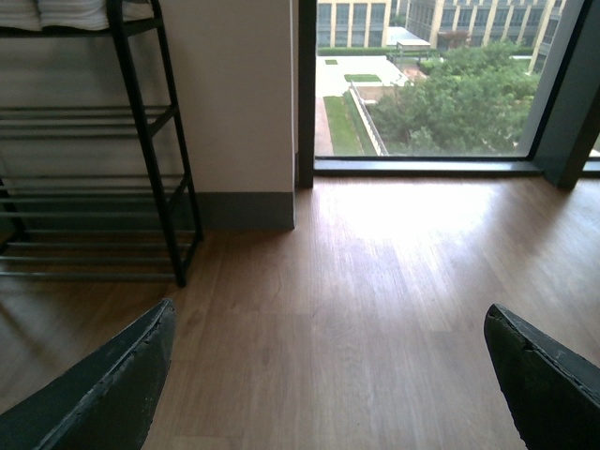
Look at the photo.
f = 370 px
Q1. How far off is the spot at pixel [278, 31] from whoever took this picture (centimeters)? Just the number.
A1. 81.1

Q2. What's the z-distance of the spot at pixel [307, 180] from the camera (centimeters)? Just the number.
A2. 133.2

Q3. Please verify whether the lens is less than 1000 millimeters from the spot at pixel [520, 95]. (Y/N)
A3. N.

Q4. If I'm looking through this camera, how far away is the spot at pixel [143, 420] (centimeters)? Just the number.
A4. 8.4

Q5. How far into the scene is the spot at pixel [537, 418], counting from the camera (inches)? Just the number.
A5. 3.1

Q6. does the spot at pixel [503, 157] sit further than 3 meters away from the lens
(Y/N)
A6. N.

